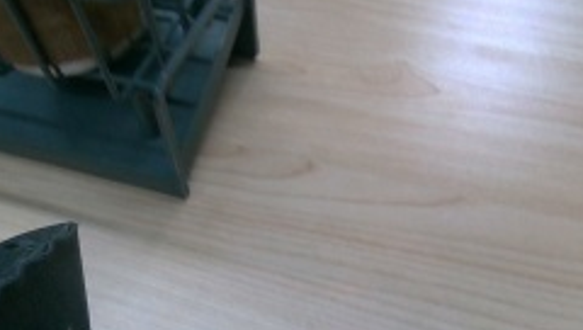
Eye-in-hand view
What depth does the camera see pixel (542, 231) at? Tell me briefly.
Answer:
Somewhere near 0.210 meters.
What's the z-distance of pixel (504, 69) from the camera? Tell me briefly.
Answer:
Close to 0.270 meters.
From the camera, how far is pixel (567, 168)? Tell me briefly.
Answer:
Depth: 0.229 meters.
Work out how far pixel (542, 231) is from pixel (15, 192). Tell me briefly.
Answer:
They're about 0.225 meters apart.
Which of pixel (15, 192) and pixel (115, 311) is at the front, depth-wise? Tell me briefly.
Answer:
Looks like pixel (115, 311).
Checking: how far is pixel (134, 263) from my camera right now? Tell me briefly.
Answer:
Roughly 0.209 meters.
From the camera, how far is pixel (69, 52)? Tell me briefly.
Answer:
Close to 0.195 meters.
